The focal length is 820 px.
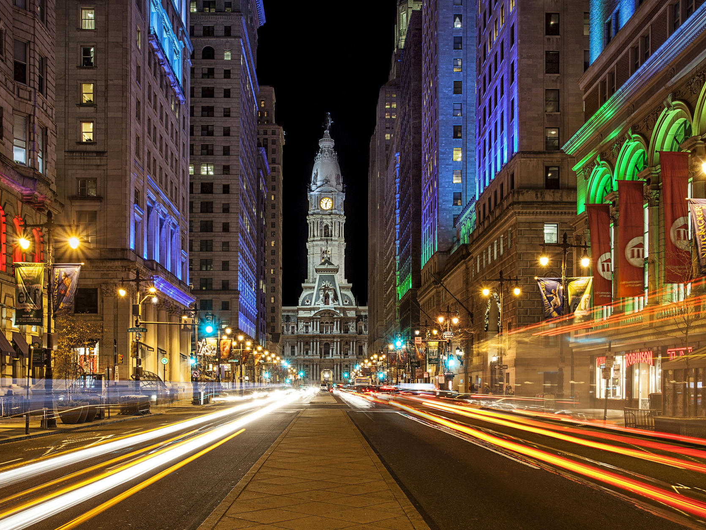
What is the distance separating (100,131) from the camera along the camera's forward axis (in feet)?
233

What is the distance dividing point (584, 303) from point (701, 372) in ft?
27.2

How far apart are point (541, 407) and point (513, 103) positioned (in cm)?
3108

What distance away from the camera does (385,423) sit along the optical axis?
35722 mm

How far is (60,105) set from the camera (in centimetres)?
7101

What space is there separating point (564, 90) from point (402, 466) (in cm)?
5628

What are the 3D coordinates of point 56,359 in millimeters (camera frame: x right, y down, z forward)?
(-19460, 6197, 53710)

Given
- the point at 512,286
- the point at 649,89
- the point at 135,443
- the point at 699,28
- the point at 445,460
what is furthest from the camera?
the point at 512,286

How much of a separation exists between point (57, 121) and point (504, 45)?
1577 inches

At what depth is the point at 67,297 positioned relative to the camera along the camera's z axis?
35.3 meters

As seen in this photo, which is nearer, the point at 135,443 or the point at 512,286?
the point at 135,443

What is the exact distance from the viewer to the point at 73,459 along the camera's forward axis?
63.3ft

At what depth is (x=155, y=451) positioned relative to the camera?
21458 millimetres

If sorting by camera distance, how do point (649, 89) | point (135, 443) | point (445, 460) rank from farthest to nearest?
point (649, 89)
point (135, 443)
point (445, 460)

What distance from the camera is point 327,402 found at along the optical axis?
226 feet

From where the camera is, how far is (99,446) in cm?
2322

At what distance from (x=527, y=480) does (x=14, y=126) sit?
40998 mm

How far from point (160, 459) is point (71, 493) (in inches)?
228

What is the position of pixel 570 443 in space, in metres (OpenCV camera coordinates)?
(6.68, 5.47, 25.15)

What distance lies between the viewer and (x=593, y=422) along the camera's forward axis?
1392 inches

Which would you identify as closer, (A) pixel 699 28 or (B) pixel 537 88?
(A) pixel 699 28

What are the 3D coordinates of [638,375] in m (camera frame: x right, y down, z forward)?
(16.87, 6.52, 48.41)

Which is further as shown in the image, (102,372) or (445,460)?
(102,372)
